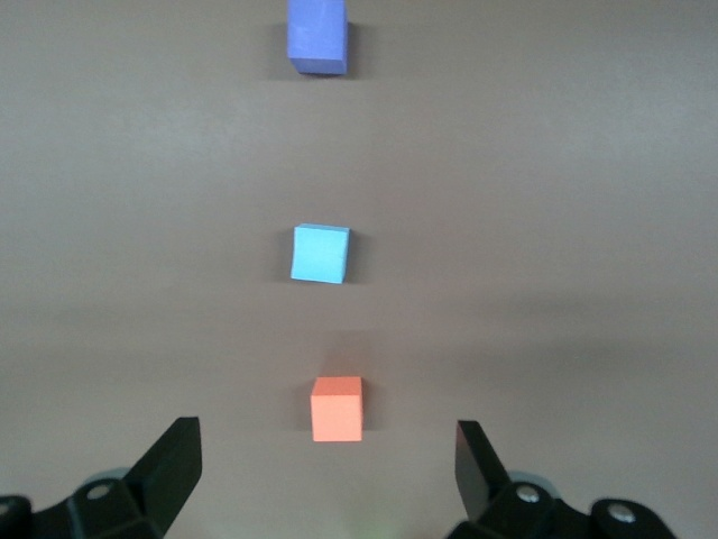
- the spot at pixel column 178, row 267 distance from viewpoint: 576 mm
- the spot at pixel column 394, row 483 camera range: 622 mm
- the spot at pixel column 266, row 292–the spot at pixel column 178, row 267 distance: 121 mm
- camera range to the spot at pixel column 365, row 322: 582 mm
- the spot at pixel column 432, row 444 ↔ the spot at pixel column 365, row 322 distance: 200 mm
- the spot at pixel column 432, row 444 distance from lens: 609 mm
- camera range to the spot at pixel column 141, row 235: 570 mm
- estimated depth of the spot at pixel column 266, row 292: 579 mm
